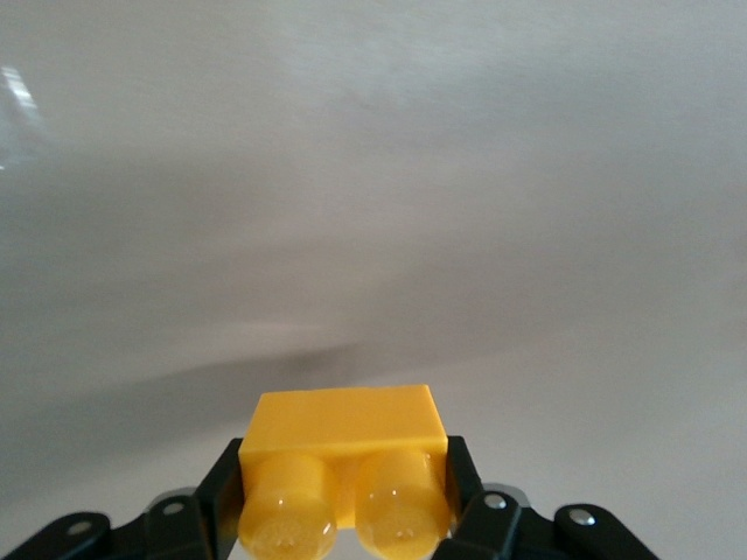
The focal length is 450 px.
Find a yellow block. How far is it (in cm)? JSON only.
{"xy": [333, 460], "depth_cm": 13.6}
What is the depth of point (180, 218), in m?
0.190
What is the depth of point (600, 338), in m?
0.278
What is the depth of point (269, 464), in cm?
13.2
